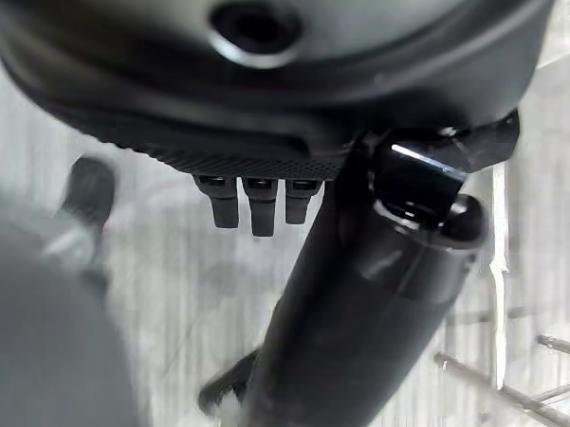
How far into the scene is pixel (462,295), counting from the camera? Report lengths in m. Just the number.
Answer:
0.774
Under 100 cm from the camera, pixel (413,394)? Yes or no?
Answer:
yes
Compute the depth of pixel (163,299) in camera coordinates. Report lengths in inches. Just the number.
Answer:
22.1
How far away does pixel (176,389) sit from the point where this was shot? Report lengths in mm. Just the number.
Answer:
576
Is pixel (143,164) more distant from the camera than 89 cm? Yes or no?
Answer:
no
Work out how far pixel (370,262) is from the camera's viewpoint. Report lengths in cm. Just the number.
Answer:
6.0
